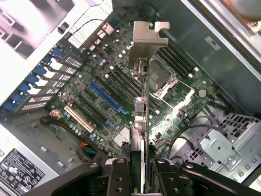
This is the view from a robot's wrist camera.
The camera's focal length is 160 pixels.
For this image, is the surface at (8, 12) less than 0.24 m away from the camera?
nope

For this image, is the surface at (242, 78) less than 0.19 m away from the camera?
nope

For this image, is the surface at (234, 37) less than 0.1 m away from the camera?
nope

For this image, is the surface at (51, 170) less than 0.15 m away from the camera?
nope

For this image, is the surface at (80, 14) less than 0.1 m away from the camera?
nope

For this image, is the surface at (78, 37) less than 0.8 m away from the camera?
yep

